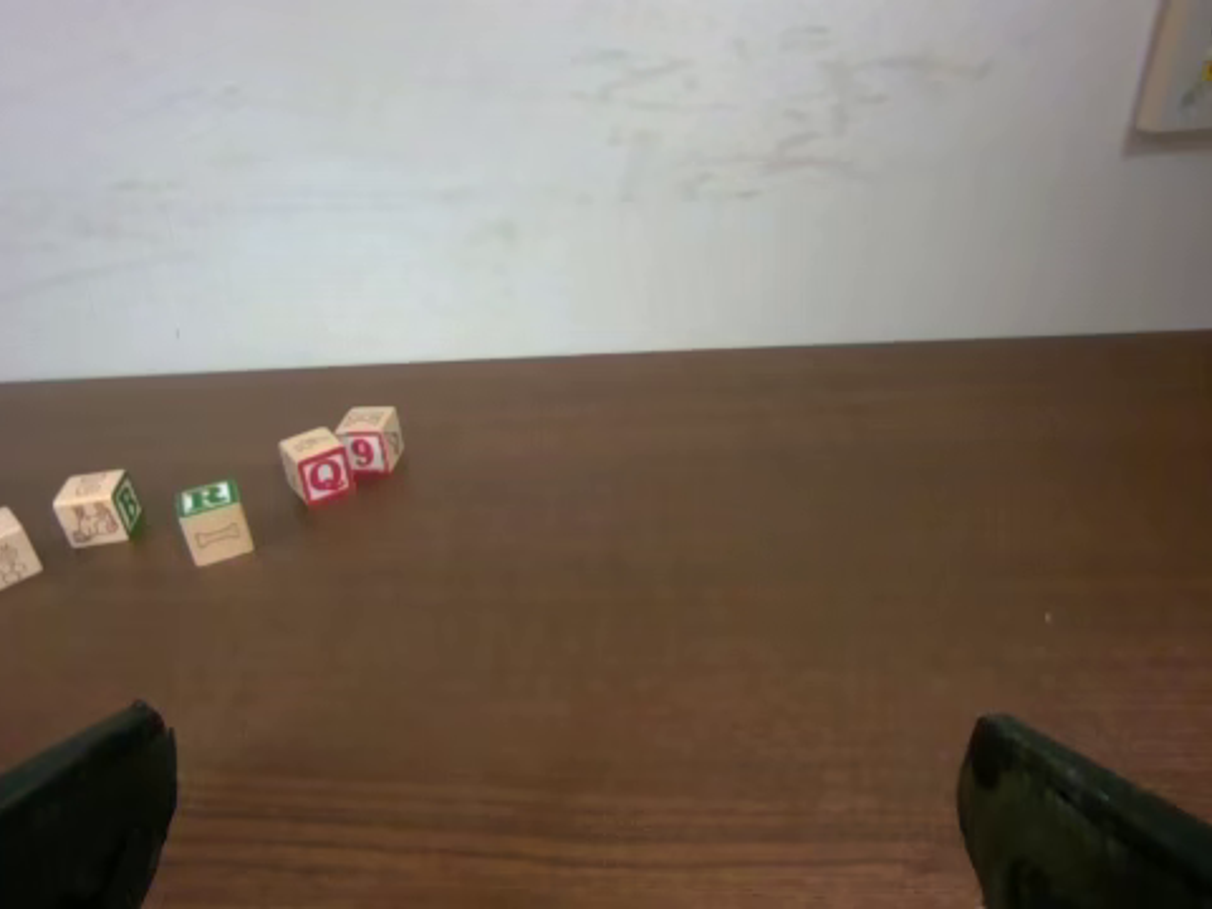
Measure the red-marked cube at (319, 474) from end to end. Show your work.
True size ≈ 4.0 cm
Opposite edges: (305, 432), (328, 499)
Apparent size = √((328 - 305)² + (499 - 432)²) = 71 px
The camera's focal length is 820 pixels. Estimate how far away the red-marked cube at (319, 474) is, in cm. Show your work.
Depth = focal length × true size / apparent size = 820 × 4.0 / 71 = 46.2 cm
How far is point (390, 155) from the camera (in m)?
0.564
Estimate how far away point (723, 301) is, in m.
0.605
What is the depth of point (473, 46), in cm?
52.7
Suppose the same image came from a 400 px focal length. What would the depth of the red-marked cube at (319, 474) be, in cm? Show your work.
Depth = focal length × true size / apparent size = 400 × 4.0 / 71 = 22.5 cm
